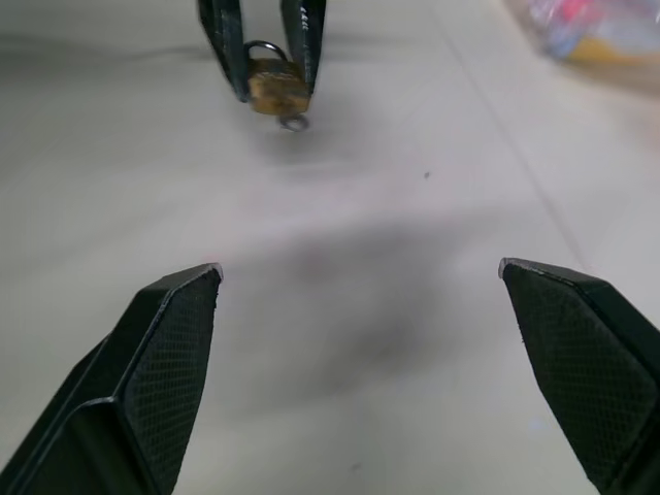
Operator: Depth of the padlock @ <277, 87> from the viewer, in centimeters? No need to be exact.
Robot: 16 centimeters
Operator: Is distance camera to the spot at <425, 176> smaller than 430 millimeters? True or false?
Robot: True
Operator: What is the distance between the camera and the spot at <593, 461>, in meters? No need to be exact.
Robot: 0.07 meters
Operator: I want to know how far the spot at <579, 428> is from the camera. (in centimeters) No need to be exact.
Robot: 7 centimeters
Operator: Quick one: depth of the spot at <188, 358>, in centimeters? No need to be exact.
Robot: 8 centimeters
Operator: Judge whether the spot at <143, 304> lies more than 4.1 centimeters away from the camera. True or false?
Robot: True
